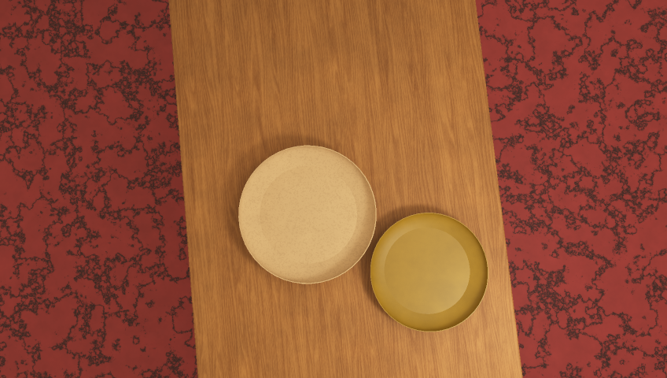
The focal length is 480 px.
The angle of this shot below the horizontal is 86 deg.
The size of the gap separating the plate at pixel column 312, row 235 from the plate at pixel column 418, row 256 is 12 millimetres.
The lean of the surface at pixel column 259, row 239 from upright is 67 deg.
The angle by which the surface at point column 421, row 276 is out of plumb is 90 deg.
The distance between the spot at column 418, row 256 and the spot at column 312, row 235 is 189 millimetres.
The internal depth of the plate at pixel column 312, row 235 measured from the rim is 26 millimetres.
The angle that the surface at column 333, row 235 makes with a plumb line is 90 deg.
